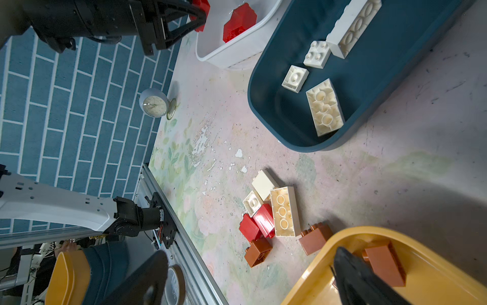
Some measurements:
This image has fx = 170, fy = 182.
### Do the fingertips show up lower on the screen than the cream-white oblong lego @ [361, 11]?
Yes.

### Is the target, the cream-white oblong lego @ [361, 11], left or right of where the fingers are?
Right.

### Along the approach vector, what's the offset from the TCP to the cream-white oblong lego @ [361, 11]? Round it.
7 inches.

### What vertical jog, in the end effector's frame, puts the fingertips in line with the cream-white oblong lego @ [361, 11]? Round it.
Up: 6 inches.

